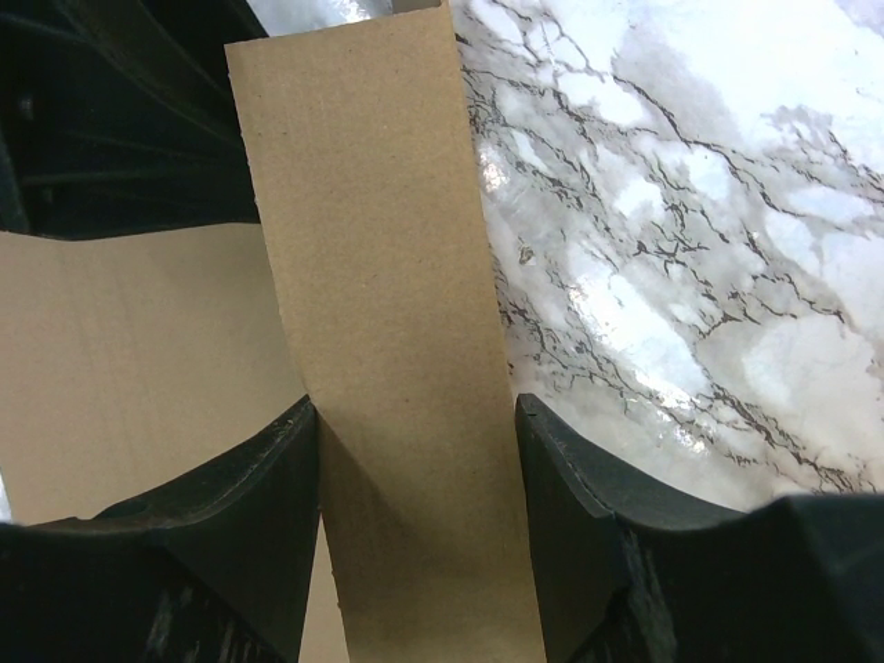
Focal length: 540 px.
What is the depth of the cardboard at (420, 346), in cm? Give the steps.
Physical span ≈ 4.8 cm
Edge pixels: (300, 369), (500, 331)
Span in pixels = √((500 − 300)² + (369 − 331)²) = 204 px
Distance from the camera = focal length × physical span ÷ span in pixels = 540 × 4.8 ÷ 204 = 12.7 cm
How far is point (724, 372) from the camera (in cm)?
20.6
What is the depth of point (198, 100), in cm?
12.1
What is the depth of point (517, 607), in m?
0.132
